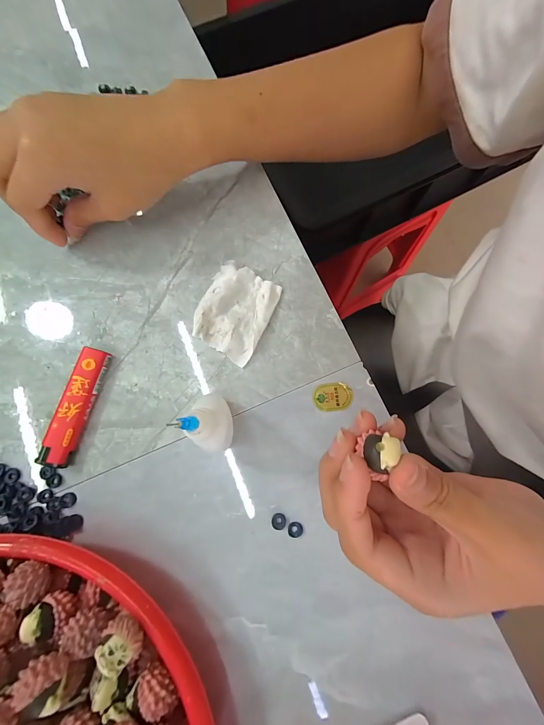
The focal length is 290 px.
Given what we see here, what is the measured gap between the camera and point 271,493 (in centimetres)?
18.5

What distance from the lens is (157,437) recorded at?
0.631 feet

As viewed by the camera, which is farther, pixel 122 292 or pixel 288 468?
pixel 122 292

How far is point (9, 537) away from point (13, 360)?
0.12 metres

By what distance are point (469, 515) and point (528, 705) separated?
0.482 feet

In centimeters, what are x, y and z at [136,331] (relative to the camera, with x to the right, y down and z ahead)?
(-9.8, -2.3, 20.8)

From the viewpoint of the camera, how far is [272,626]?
16.9 cm

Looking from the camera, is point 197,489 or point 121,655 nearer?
point 121,655

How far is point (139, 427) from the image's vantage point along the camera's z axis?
0.636ft

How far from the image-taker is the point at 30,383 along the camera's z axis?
0.657 ft

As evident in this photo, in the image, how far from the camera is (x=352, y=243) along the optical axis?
47.4cm

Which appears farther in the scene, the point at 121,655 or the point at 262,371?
the point at 262,371

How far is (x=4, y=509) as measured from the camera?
180 millimetres

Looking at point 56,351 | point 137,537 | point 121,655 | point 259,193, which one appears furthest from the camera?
point 259,193

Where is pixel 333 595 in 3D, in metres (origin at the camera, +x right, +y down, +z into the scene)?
(0.037, 0.140, 0.171)

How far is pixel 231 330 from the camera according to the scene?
200 millimetres

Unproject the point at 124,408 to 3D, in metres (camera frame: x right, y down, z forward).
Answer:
(-0.101, 0.032, 0.196)

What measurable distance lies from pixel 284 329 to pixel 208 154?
125mm

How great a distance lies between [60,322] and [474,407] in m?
0.35

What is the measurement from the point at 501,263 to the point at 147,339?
0.799 ft

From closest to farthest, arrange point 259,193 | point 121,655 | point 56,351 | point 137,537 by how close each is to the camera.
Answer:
point 121,655 < point 137,537 < point 56,351 < point 259,193

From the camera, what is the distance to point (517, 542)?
0.11m

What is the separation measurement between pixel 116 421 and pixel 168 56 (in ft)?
1.09
